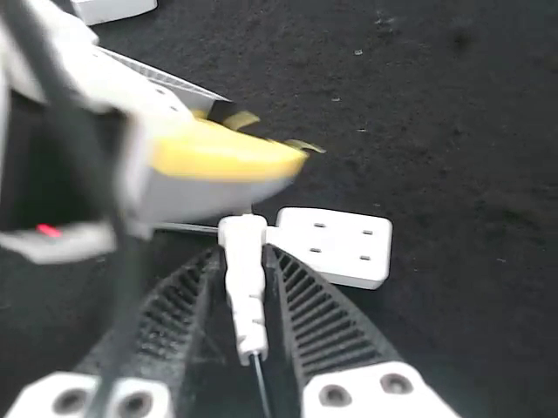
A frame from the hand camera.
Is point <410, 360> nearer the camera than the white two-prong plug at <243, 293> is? Nope.
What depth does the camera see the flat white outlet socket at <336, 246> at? About 171 mm.
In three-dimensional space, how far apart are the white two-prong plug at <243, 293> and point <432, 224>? About 122 mm.
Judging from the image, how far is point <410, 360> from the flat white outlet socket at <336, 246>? About 57 mm.
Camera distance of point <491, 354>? About 170 mm.
